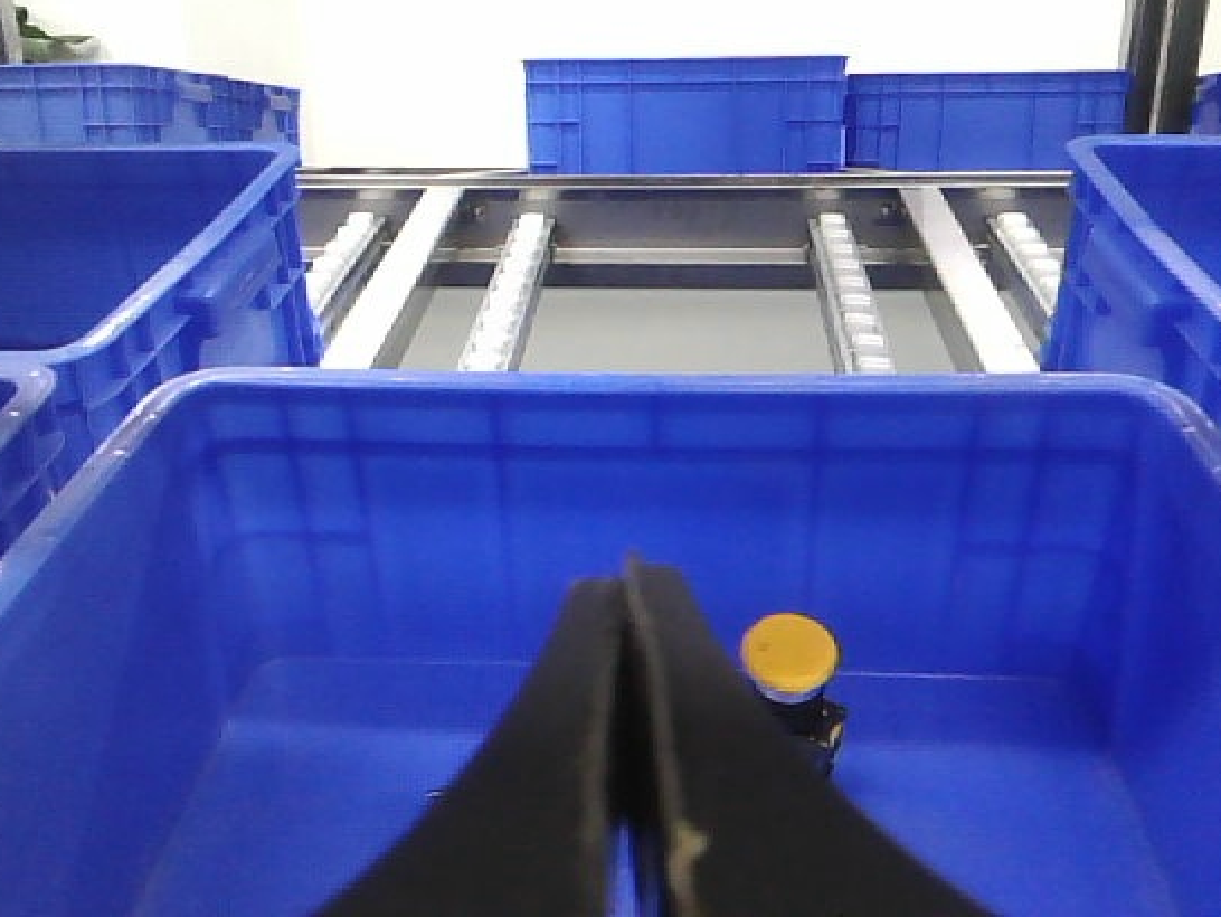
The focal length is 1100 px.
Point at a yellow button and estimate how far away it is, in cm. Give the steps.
Position in the image: (786, 649)
Opposite edges: (789, 613), (789, 694)
Apparent size = 694 - 613 = 81 px
Real size ≈ 3.4 cm
Depth = focal length × real size / apparent size = 1100 × 3.4 / 81 = 46.2 cm
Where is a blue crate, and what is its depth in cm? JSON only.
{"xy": [126, 269], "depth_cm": 81.7}
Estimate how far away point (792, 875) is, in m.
0.06
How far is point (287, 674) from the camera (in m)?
0.54
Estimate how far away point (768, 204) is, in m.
1.13
